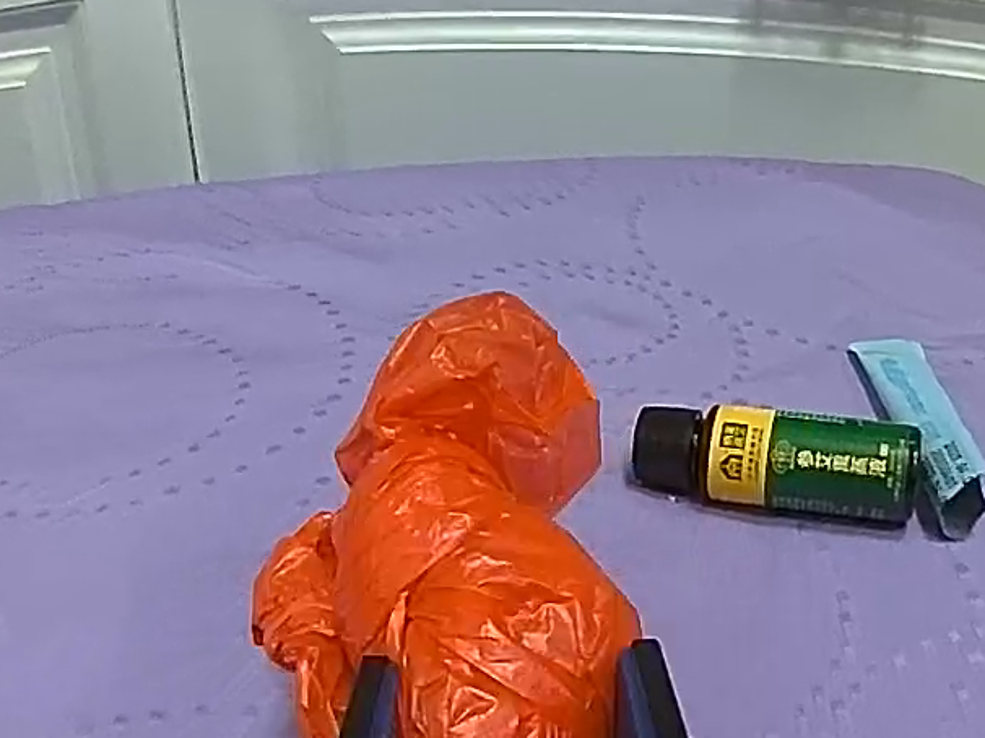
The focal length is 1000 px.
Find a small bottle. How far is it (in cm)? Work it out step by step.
Position in the image: (732, 457)
Endpoints: (633, 440), (917, 477)
Size in the image = sqrt((917 - 633)^2 + (477 - 440)^2) = 286 px
True size ≈ 6.8 cm
Depth = focal length * true size / size in the image = 1000 * 6.8 / 286 = 23.8 cm
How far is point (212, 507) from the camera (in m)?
0.240
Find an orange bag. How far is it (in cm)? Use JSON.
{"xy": [442, 568], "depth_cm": 12.3}
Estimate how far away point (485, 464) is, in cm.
14.2
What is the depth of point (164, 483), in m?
0.247
